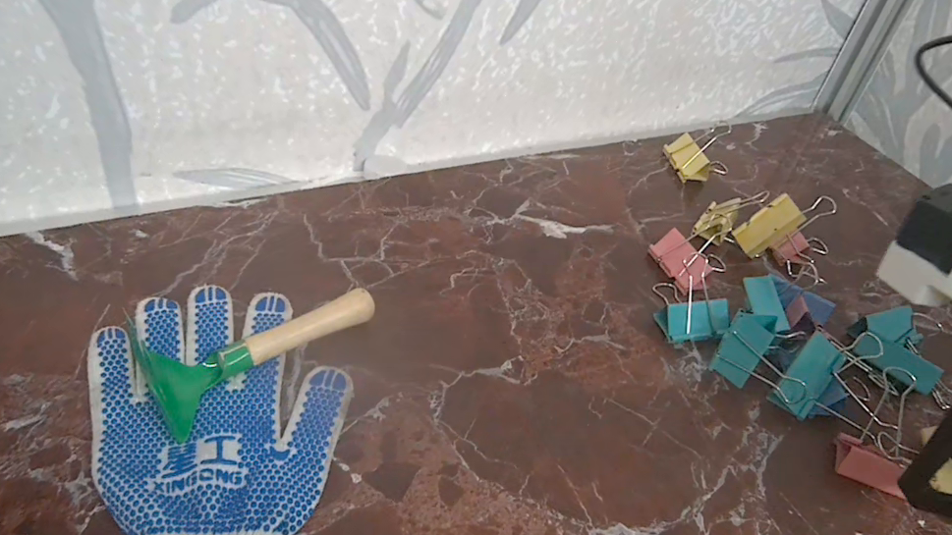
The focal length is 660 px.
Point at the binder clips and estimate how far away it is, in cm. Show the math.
Position in the image: (814, 352)
Opposite edges: (790, 412), (834, 342)
Span in the image = sqrt((834 - 790)**2 + (412 - 342)**2) = 83 px
Real span ~ 5.4 cm
Depth = focal length * real span / span in the image = 660 * 5.4 / 83 = 42.9 cm
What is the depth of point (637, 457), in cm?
40.7
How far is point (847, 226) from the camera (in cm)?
61.7
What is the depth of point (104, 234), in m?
0.49
